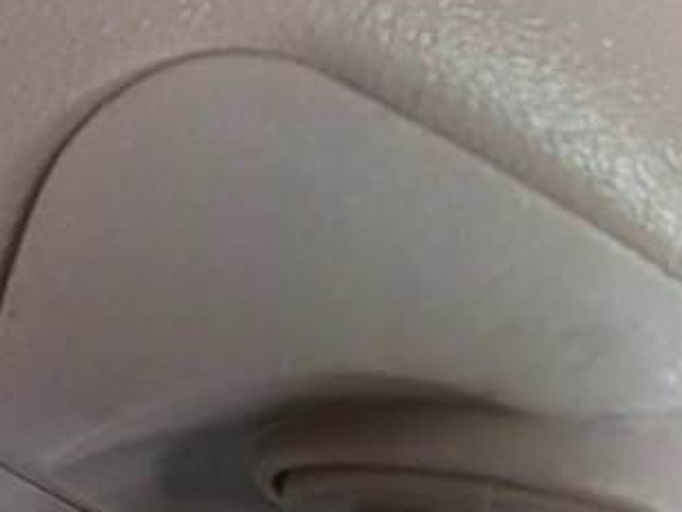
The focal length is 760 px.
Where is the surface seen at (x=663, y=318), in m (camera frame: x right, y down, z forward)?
(0.027, 0.005, 0.059)

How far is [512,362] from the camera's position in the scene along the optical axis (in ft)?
0.196

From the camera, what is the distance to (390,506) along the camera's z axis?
63 millimetres

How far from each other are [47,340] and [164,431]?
0.57 inches

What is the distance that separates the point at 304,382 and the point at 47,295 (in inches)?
0.95

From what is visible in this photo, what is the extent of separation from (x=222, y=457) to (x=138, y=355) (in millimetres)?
16

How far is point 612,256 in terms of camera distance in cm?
5.7

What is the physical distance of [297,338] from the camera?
6.2 centimetres

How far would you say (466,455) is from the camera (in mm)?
59

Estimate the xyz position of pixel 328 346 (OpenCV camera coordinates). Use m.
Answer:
(-0.001, 0.007, 0.062)

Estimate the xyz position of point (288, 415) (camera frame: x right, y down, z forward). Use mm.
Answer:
(-5, 14, 67)

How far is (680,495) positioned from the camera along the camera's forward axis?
2.35 inches

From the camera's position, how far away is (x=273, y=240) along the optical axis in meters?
0.058

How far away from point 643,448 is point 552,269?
0.018 metres

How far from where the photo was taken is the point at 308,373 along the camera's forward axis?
6.3cm

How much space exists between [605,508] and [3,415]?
0.061 metres

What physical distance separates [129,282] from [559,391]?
37 mm

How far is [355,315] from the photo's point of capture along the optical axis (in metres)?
0.060
